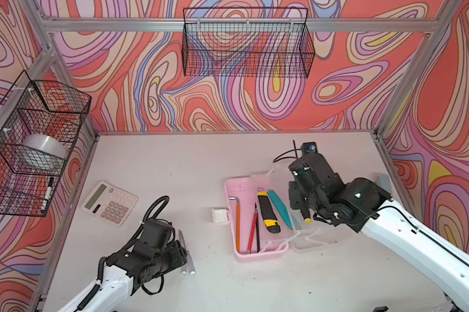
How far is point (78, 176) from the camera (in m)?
1.156
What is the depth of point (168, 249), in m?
0.774
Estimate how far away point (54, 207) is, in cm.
100.3
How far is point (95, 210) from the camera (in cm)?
97.8
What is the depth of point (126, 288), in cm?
56.4
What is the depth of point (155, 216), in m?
0.770
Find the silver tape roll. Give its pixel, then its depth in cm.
(41, 145), 75.0 cm
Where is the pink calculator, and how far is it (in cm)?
(107, 201), 99.9 cm
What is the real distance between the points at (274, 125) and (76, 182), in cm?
81.1
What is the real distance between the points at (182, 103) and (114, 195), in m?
0.432
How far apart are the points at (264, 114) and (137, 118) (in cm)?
51.6
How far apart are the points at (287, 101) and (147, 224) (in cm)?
76.0
